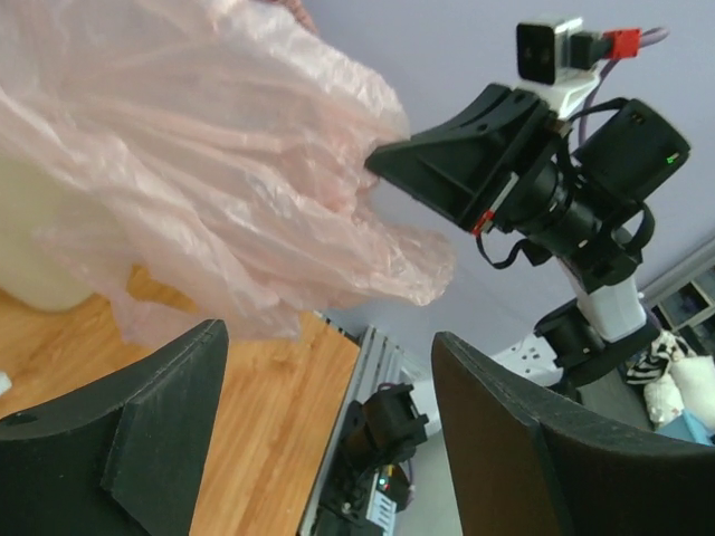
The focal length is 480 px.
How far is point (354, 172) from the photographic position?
0.297m

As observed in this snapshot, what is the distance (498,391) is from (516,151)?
27.3 centimetres

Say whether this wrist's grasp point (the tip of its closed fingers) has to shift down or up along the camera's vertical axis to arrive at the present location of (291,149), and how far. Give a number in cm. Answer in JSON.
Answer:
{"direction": "up", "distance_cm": 8.7}

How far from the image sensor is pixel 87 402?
8.0 centimetres

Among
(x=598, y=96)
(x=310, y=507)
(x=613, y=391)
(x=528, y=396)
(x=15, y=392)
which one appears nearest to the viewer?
(x=528, y=396)

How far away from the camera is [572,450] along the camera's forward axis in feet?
0.208

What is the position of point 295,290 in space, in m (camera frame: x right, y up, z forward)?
(-0.036, -0.013, 0.277)

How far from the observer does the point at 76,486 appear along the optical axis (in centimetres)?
6.1

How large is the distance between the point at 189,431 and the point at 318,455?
619 mm

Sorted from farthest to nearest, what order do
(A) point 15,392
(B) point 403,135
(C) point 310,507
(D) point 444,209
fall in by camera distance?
(C) point 310,507 → (A) point 15,392 → (D) point 444,209 → (B) point 403,135

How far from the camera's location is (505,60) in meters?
0.714

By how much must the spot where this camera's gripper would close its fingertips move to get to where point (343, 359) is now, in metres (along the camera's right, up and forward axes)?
(-0.017, -0.143, 0.715)

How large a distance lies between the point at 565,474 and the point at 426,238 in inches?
10.38

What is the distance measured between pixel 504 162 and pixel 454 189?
3.7cm

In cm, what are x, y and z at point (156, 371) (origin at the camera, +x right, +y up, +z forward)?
(-4.2, -2.2, 9.8)

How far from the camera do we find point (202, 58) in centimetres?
23.7

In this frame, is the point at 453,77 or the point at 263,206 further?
the point at 453,77

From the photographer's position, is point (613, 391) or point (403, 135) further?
point (613, 391)

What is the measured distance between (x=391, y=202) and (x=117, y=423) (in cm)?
77.9

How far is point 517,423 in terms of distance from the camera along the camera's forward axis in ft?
0.263

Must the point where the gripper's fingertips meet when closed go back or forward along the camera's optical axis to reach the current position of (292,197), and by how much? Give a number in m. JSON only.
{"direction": "forward", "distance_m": 0.116}

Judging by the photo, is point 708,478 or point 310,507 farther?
point 310,507

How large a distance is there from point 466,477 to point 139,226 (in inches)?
7.11

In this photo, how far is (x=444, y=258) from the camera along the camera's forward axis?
32.2 centimetres

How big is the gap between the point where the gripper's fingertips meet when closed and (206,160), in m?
0.145

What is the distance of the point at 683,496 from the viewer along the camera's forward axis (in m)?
0.049

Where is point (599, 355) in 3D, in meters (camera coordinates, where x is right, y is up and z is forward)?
(0.301, -0.110, 0.617)
